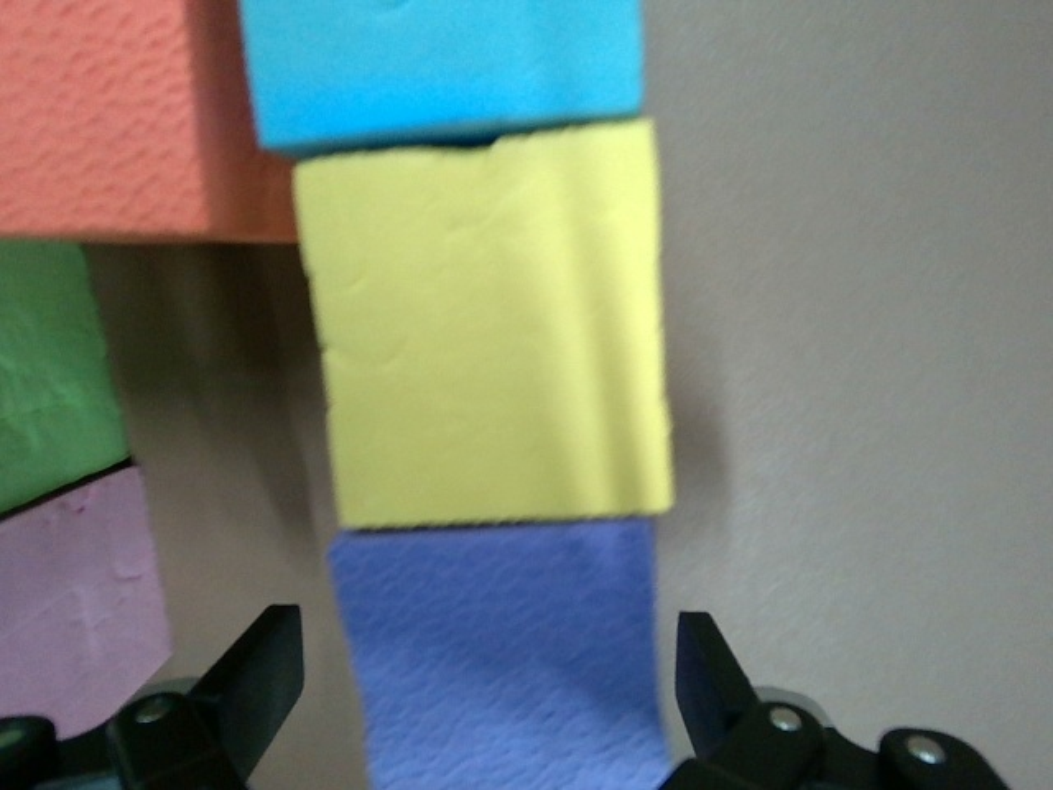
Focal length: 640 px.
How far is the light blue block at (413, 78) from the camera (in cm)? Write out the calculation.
Physical size ≈ 5.9 cm
Edges: (249, 78), (640, 78)
Size in the image = 640 − 249 = 391 px
Distance = focal length × physical size ÷ size in the image = 640 × 5.9 ÷ 391 = 9.7 cm
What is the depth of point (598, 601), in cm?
11.3
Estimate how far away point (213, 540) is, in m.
0.179
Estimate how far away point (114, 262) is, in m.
0.163
